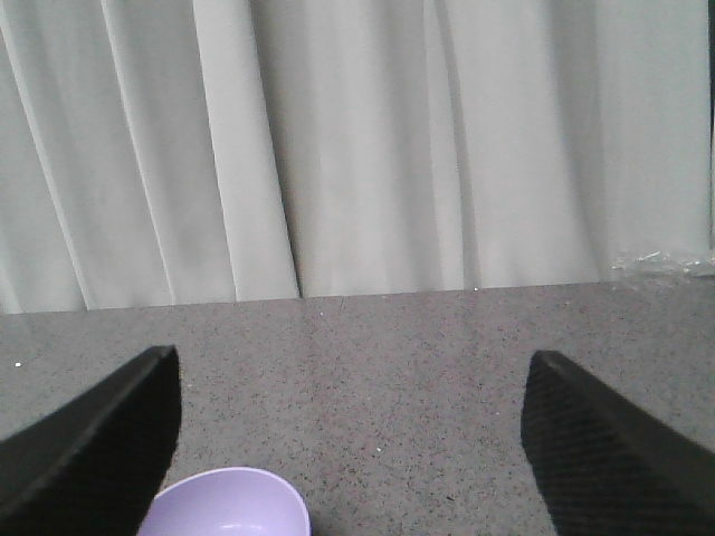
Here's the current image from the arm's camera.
* **L/R of the bowl at (231, 501) w.r.t. gripper:** Left.
* **the bowl at (231, 501) depth from viewpoint:** 42.1 centimetres.
